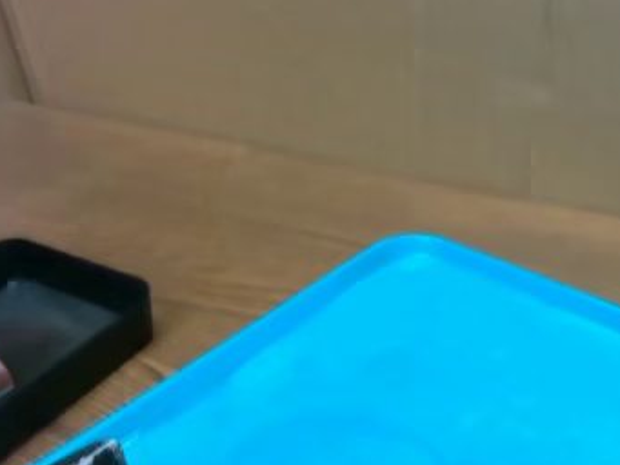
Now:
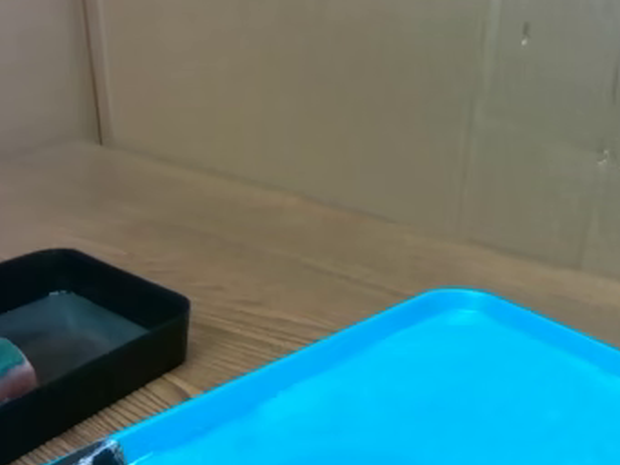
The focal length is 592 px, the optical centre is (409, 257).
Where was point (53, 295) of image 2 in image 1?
[12, 284]
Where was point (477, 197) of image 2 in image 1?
[422, 134]
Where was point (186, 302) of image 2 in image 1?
[146, 285]
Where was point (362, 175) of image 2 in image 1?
[306, 119]
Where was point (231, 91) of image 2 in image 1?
[159, 40]
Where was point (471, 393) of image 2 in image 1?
[427, 341]
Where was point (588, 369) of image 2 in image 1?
[534, 304]
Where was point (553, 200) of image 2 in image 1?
[496, 133]
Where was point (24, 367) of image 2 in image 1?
out of view
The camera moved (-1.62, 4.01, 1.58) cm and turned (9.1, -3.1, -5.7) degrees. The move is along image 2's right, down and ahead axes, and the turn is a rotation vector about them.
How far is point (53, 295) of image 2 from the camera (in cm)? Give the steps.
Match in image 1: (12, 284)
Lens distortion: small
With the camera's turn undone = (12, 284) rotated by (-9.1, 3.1, 5.7) degrees = (46, 339)
Parallax in y = 339 - 295 = 44 px
Pixels from centre = 339 - 257 = 82 px
Depth = (focal length · move down - pixels from centre · move ahead) / parallax = (592 · 4.01 - 82 · 1.58) / 44 = (2373.92 - 129.56) / 44 = 2244.36 / 44 = 51.0 cm
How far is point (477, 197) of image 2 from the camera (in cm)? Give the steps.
Match in image 1: (422, 134)
Lens distortion: small
With the camera's turn undone = (422, 134) rotated by (-9.1, 3.1, 5.7) degrees = (461, 233)
Parallax in y = 233 - 197 = 36 px
Pixels from centre = 233 - 257 = -24 px
Depth = (focal length · move down - pixels from centre · move ahead) / parallax = (592 · 4.01 - (-24) · 1.58) / 36 = (2373.92 - (-37.92)) / 36 = 2411.84 / 36 = 67.0 cm
